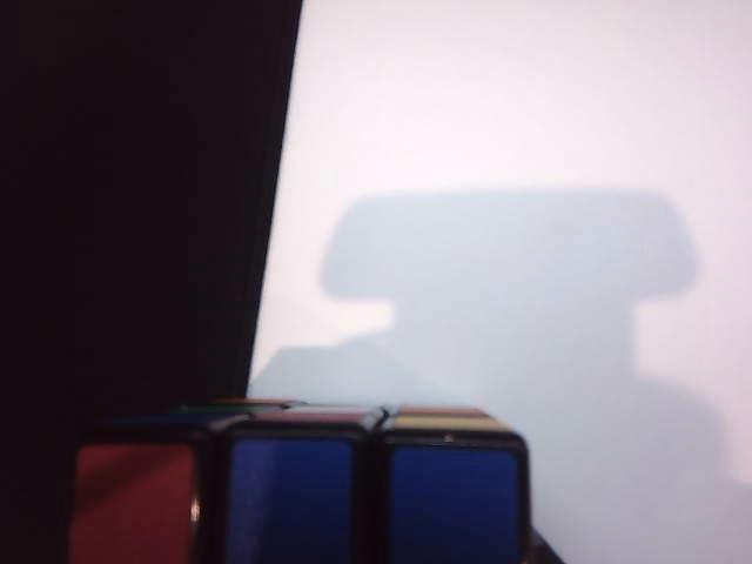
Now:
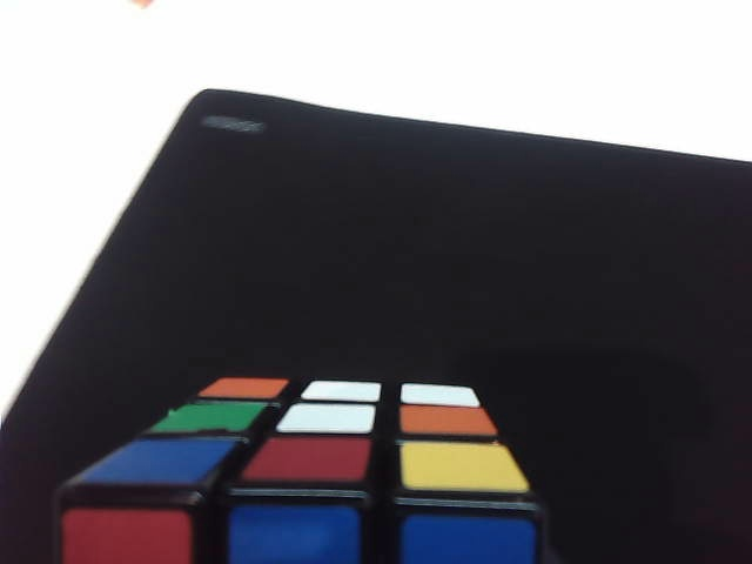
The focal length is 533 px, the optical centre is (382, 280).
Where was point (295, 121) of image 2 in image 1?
out of view
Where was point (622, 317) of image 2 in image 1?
out of view
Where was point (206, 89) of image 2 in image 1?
out of view
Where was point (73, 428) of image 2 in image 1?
out of view
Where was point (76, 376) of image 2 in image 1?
out of view
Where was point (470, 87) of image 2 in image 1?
out of view
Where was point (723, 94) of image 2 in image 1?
out of view
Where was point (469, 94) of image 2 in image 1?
out of view
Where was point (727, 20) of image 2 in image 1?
out of view
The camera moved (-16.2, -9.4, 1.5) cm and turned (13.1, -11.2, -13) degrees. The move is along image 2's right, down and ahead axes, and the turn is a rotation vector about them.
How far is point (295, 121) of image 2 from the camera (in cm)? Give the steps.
In image 1: out of view, so can't triangulate
Depth ≈ 27.6 cm
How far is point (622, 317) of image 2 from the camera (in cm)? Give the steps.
In image 1: out of view, so can't triangulate
Depth ≈ 18.9 cm
